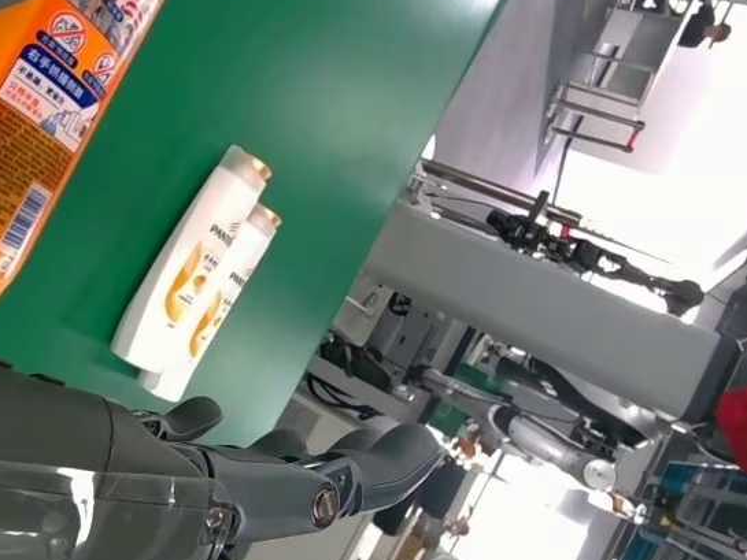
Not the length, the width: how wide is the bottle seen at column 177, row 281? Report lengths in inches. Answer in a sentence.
The span of the bottle seen at column 177, row 281 from edge to edge is 2in.
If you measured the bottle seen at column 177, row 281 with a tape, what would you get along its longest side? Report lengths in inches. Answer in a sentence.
The longest measurement of the bottle seen at column 177, row 281 is around 8in.
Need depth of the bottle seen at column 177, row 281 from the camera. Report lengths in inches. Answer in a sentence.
The bottle seen at column 177, row 281 has a depth from the camera of 18in.
